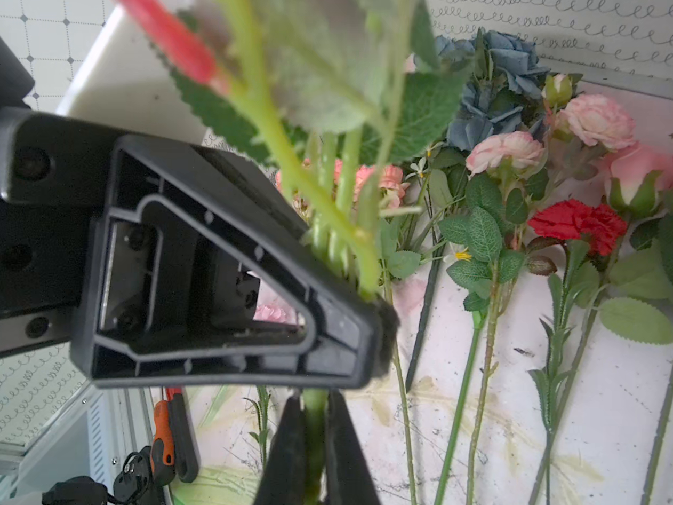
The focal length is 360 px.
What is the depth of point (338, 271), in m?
0.08
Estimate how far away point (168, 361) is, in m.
0.09
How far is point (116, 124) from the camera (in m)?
0.11
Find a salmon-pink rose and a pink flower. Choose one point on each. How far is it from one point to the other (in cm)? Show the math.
Salmon-pink rose: at (641, 171), depth ≈ 31.1 cm
Pink flower: at (592, 117), depth ≈ 32.5 cm
Gap across the image ≈ 5.7 cm
Depth gap = 32.5 - 31.1 = 1.4 cm
Total distance = √(gap across the image² + depth gap²) = √(5.7² + 1.4²) = 5.9 cm
